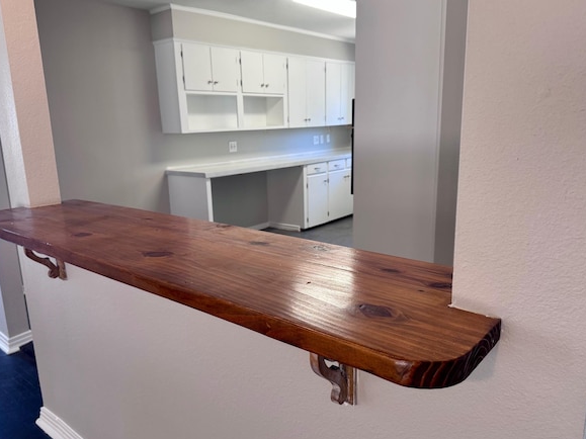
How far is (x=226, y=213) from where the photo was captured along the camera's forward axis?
498cm

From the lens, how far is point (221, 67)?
4.27 metres

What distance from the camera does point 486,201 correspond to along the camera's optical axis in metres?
0.64

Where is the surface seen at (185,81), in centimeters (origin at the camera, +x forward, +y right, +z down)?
(399, -96, -123)

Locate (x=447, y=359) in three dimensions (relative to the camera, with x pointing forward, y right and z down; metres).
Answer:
(0.55, 0.19, 0.17)

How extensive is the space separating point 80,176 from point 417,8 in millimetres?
2801

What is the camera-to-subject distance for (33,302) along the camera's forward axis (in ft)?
5.82

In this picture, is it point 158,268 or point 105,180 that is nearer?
point 158,268

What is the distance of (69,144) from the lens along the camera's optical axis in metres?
3.53

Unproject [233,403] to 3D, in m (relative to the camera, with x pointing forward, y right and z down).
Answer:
(1.10, -0.15, 0.46)

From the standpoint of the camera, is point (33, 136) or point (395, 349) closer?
point (395, 349)

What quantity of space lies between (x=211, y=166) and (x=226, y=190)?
400 millimetres

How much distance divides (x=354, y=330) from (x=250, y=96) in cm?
452

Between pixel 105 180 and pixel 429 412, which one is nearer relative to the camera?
pixel 429 412

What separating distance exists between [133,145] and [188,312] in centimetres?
319

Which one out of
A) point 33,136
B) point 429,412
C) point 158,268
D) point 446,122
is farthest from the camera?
point 446,122

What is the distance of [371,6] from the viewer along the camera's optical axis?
8.31ft

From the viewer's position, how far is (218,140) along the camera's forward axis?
4.74m

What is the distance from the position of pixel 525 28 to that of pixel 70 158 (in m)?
3.63

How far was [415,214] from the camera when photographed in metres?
2.59

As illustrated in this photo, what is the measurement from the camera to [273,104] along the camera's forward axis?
5210mm

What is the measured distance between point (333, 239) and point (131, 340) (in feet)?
12.2

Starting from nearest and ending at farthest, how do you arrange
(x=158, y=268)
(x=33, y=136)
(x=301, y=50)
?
(x=158, y=268) → (x=33, y=136) → (x=301, y=50)
